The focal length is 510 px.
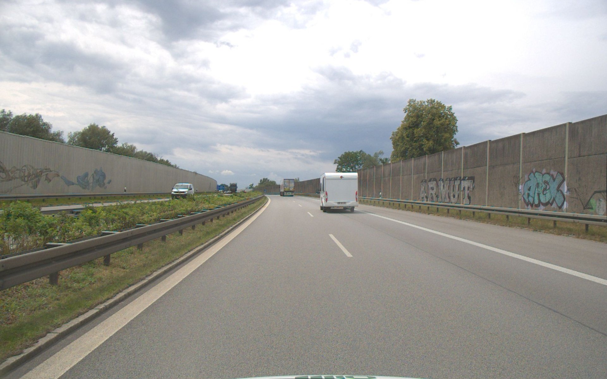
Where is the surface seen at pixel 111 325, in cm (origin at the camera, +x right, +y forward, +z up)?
(-223, 578, -150)

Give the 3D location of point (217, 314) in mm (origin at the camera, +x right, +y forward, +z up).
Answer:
(-1124, 6329, -1511)

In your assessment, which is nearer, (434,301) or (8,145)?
(434,301)

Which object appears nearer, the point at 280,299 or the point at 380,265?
the point at 280,299

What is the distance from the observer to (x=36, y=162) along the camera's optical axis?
37215 millimetres

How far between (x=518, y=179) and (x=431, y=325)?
2253 centimetres

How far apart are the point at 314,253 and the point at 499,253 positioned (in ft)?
14.5

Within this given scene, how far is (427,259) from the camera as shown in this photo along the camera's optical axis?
11.3 m

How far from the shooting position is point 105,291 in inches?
277

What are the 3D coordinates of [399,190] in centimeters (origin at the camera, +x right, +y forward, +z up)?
(896, 5007, -40)

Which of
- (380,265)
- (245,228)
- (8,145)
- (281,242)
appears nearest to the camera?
(380,265)

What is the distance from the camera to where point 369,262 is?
10.8 m

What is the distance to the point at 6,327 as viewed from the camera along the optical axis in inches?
198

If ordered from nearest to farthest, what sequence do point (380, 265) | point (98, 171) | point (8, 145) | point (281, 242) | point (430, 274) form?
point (430, 274) < point (380, 265) < point (281, 242) < point (8, 145) < point (98, 171)

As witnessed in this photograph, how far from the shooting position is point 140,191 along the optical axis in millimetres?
62634

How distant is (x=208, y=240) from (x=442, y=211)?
20.9 meters

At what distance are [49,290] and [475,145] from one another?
95.0 ft

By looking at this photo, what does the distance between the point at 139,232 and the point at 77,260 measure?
2.73m

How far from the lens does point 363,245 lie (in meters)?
14.1

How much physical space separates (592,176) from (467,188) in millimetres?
12914

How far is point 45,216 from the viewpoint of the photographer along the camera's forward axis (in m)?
8.62

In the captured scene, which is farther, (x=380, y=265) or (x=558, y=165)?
(x=558, y=165)

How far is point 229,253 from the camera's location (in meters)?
12.5
